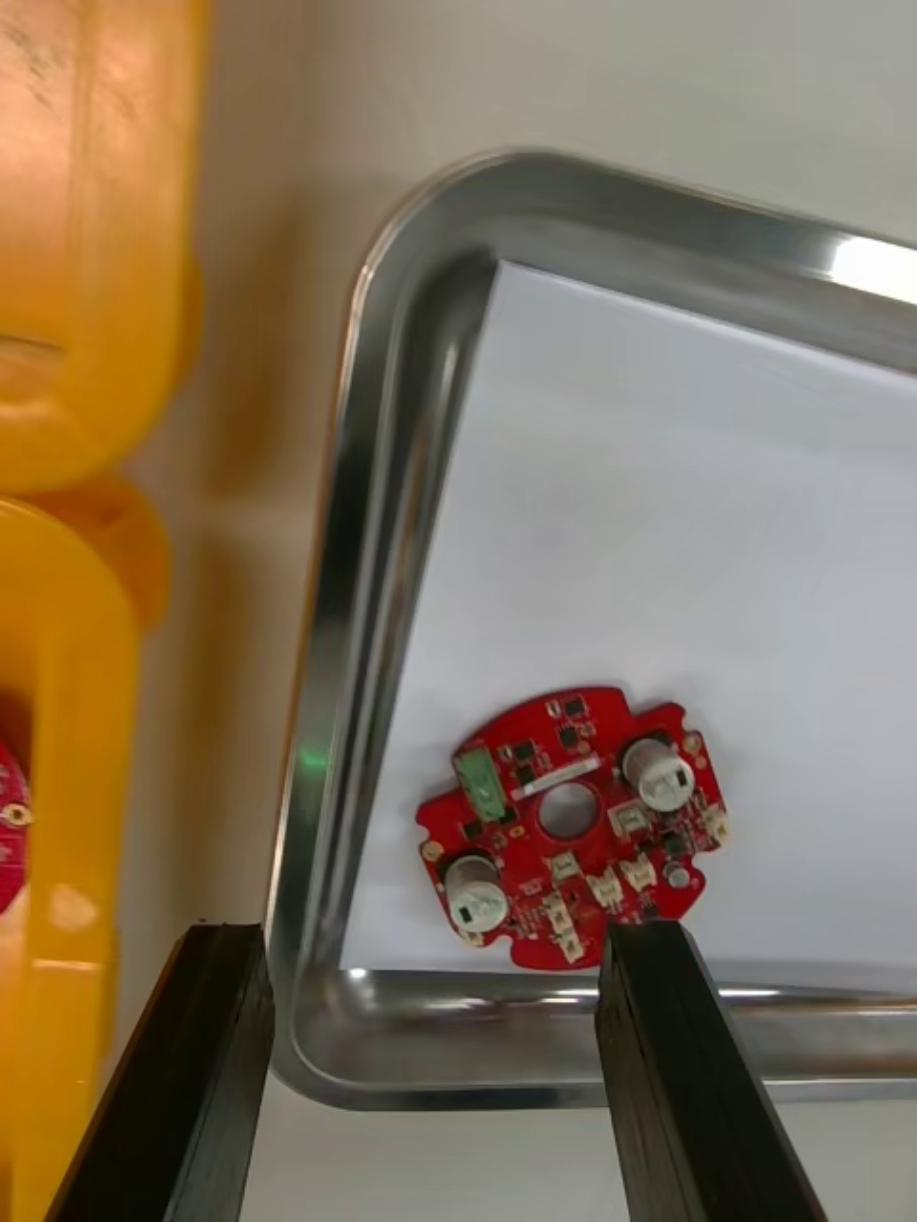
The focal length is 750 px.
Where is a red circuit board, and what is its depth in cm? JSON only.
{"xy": [558, 902], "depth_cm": 22.5}
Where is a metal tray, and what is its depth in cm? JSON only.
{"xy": [419, 308], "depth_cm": 16.0}
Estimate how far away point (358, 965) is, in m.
0.237
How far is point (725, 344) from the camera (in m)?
0.194
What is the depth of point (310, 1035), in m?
0.214
